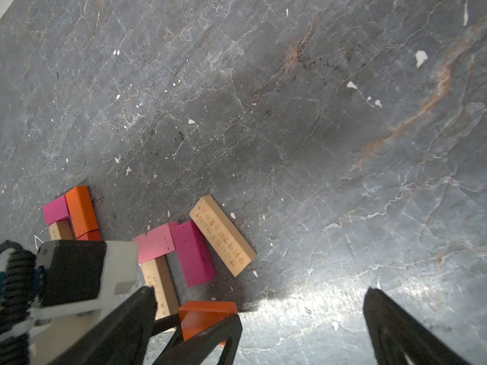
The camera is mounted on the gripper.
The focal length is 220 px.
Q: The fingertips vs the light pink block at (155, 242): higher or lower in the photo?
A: Lower.
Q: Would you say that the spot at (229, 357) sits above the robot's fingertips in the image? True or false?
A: False.
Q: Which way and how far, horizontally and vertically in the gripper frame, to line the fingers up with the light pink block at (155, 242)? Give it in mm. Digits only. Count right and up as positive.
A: [-120, -81]
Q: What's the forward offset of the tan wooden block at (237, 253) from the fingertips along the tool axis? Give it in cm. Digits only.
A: 8.7
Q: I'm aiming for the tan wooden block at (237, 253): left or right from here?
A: left
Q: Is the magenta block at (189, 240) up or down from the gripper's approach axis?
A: down
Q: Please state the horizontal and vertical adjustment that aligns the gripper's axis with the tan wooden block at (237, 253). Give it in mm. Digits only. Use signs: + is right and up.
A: [-26, -65]
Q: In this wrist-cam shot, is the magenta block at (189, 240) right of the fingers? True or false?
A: False.
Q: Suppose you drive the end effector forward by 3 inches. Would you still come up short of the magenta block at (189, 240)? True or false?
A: True.
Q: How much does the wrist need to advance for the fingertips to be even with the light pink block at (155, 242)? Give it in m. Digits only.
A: 0.120
